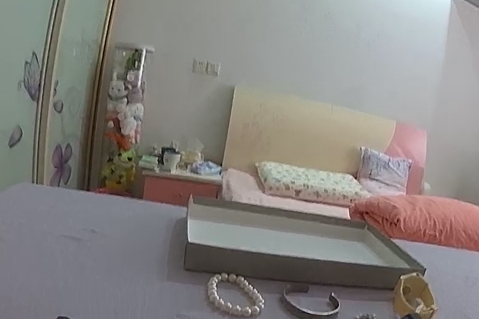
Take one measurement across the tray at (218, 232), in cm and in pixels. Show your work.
Physical size ≈ 34.2 cm
Edge pixels: (187, 232), (414, 259)
Size in the image = √((414 - 187)² + (259 - 232)²) = 229 px
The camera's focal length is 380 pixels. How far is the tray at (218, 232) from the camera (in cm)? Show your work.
Depth = focal length × physical size / size in the image = 380 × 34.2 / 229 = 56.8 cm
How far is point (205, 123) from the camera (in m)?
2.423
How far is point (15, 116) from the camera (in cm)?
122.5
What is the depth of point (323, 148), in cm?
248.4
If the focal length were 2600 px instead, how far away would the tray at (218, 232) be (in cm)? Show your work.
Depth = focal length × physical size / size in the image = 2600 × 34.2 / 229 = 388.3 cm
